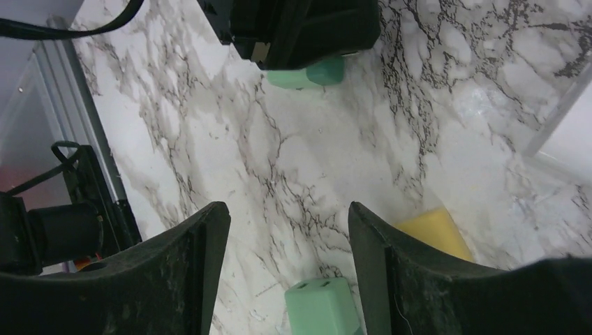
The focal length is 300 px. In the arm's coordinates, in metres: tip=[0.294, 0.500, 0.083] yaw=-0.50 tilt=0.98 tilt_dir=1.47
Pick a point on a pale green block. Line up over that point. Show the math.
Pale green block: at (324, 303)
Spot straight below the gripper: (339, 196)
Error right in the picture ≈ -0.001 m
Error up in the picture ≈ -0.064 m
Picture right, in the arm's axes = (cos(yaw), sin(yaw)) = (cos(-0.50), sin(-0.50)) = (0.878, -0.479)
Picture up, in the arm's axes = (-sin(yaw), cos(yaw)) = (0.479, 0.878)
Move = error right × picture right + error up × picture up = -0.001 × (0.878, -0.479) + (-0.064) × (0.479, 0.878) = (-0.032, -0.056) m
New position = tip + move = (0.294, 0.500) + (-0.032, -0.056) = (0.262, 0.444) m
Length of the move = √((-0.032)² + (-0.056)²) = 0.064 m
Lined up before the move (within 0.02 m)? 0.064 ≥ 0.02, so no
